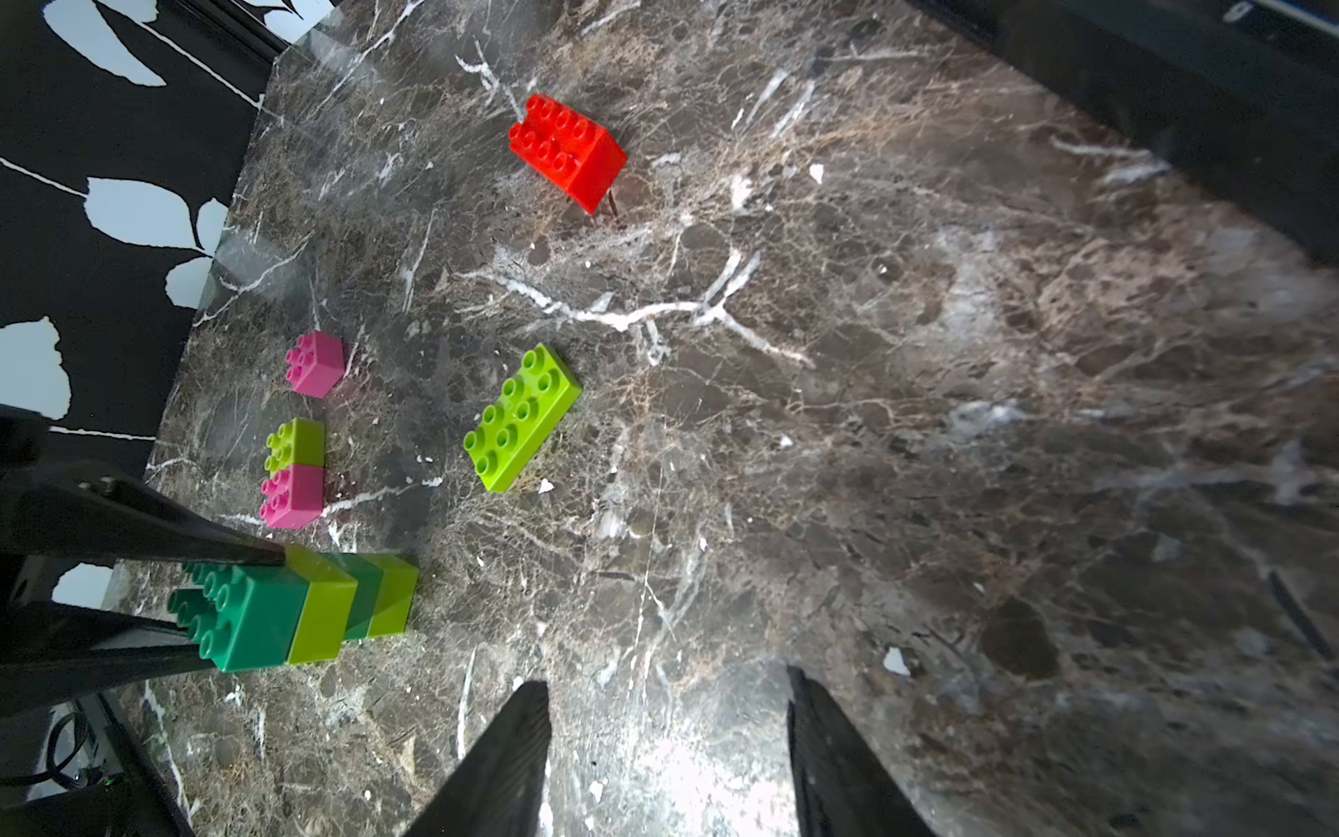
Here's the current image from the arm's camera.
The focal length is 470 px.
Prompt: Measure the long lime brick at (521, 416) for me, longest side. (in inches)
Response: 2.6 in

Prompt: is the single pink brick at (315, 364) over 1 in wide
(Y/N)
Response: Y

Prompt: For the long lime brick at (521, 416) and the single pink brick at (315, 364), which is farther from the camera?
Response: the single pink brick

